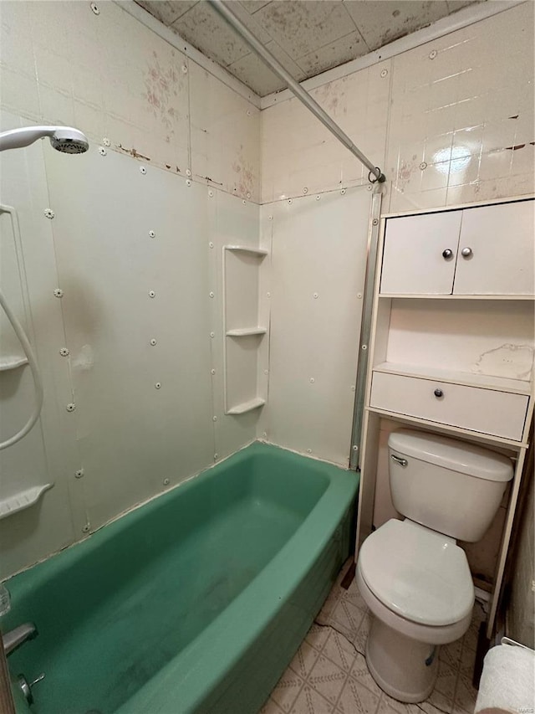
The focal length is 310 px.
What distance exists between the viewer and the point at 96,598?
120cm

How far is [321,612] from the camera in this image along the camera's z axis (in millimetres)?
1404

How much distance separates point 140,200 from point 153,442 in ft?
3.38

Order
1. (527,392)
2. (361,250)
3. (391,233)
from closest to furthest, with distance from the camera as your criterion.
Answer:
1. (527,392)
2. (391,233)
3. (361,250)

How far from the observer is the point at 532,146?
3.67ft

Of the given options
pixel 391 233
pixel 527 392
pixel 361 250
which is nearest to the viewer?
pixel 527 392

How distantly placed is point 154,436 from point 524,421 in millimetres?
1463

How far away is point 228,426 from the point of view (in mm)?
1814

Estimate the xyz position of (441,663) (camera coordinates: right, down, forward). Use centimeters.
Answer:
(69, 122, 122)

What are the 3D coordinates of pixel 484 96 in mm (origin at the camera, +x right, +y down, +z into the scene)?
(832, -997, 1178)

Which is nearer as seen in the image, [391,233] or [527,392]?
[527,392]

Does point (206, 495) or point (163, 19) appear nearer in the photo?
point (163, 19)

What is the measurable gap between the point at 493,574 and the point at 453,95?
209cm

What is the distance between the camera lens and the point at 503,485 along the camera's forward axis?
1181 mm

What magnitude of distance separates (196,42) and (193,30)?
67 mm

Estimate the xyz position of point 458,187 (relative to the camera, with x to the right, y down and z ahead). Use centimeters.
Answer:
(79, -70, 126)

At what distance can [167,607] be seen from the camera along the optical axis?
129 cm

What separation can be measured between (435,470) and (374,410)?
341 mm

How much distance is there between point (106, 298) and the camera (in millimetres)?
1168

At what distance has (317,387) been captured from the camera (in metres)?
1.76

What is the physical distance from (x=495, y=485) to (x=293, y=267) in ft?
4.43

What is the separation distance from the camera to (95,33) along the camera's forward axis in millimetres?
1034

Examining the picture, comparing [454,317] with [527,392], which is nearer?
[527,392]
